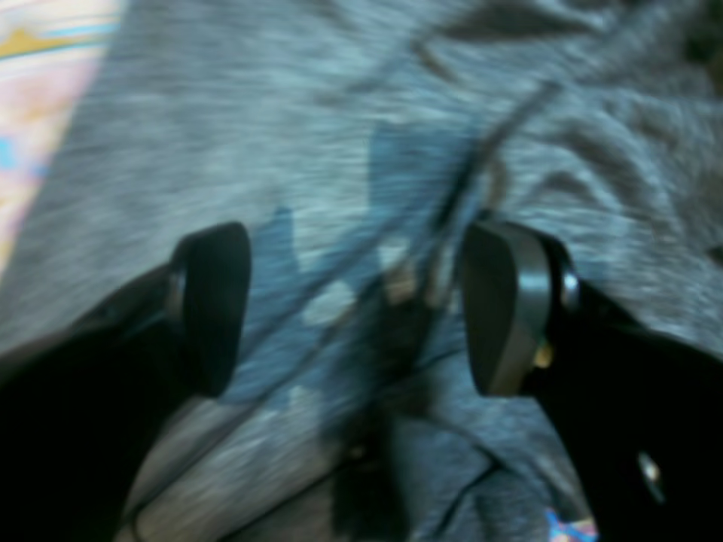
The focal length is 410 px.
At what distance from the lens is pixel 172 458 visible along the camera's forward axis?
185 mm

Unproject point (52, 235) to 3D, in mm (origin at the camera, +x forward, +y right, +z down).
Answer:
(168, -125, -14)

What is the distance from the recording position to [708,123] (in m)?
0.162

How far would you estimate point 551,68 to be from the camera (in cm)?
16.1

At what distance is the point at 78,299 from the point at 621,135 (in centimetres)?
23.2

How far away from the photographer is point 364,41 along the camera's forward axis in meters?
0.157

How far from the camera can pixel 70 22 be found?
15.0cm

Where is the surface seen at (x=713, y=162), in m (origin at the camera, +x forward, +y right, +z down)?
(0.164, 0.145, -0.045)

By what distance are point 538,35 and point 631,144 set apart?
0.186 ft

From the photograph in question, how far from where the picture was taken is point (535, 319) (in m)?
0.078

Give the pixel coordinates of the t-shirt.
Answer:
(361, 151)

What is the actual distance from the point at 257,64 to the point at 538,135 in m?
0.113

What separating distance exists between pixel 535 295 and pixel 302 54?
131 millimetres

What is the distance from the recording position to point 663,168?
0.534ft

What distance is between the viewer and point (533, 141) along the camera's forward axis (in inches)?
6.44
